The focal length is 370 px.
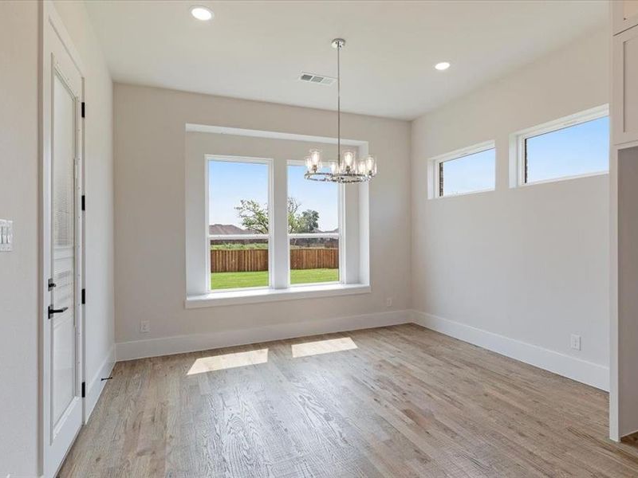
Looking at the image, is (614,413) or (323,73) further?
(323,73)

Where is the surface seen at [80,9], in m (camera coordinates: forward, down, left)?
(2.72, -1.65, 1.71)

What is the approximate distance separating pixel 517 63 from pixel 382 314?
3.54 metres

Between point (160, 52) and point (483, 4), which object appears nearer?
point (483, 4)

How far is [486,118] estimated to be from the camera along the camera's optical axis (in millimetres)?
4240

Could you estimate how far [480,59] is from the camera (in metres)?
3.61

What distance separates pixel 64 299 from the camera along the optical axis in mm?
2430

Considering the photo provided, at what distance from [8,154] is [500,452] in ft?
9.81

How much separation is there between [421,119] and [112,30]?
390cm

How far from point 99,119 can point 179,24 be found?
1.11 m

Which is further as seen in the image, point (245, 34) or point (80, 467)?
point (245, 34)

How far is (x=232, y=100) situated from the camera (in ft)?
15.2

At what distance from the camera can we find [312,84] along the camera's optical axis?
4220 millimetres

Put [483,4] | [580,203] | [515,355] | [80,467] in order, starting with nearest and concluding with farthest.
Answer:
[80,467] → [483,4] → [580,203] → [515,355]

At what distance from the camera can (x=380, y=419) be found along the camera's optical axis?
8.83 ft

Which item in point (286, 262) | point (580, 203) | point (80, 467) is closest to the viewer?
point (80, 467)

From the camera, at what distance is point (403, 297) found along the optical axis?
5.58m

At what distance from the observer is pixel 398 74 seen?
3.95m

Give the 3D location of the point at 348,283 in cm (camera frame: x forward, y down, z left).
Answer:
(560, 67, -46)

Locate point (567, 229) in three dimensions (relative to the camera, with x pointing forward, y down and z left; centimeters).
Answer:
(339, -9, -233)

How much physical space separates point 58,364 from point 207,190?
300 cm

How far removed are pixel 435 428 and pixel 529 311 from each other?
1935mm

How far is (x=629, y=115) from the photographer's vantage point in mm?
2253
